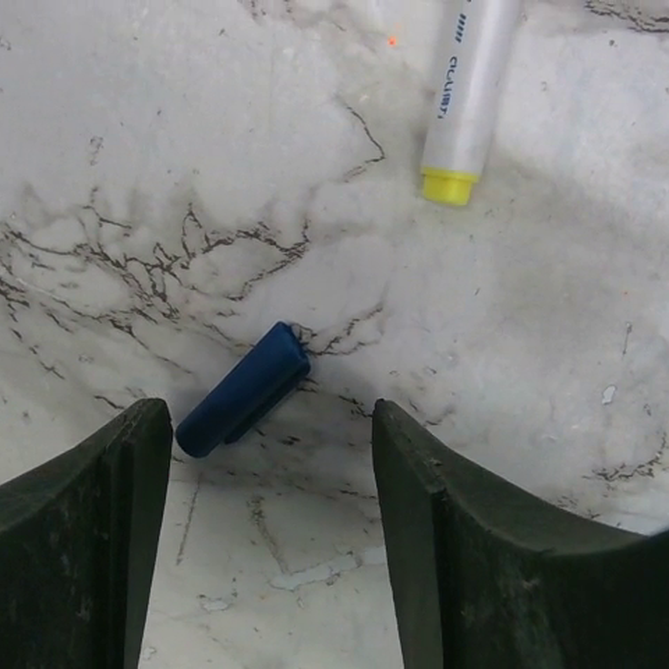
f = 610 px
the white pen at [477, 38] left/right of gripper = right
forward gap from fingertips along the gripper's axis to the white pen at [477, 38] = 2 inches
